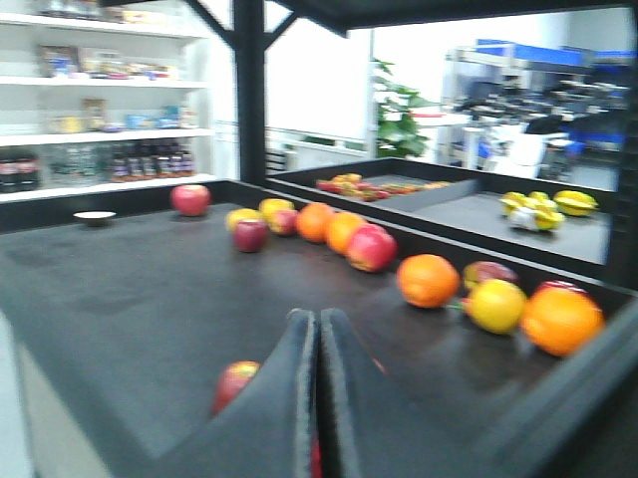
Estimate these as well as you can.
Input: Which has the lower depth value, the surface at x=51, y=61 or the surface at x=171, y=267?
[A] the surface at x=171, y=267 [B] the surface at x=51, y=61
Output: A
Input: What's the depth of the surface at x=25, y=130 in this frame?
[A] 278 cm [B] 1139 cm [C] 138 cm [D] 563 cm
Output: A
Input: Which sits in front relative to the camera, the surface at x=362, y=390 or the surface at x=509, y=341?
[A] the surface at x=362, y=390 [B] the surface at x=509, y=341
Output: A
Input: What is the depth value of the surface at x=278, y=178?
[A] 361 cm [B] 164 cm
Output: B
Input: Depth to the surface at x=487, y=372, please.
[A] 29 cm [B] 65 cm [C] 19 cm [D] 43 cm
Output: B
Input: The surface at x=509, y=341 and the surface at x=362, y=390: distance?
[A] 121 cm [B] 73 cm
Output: B
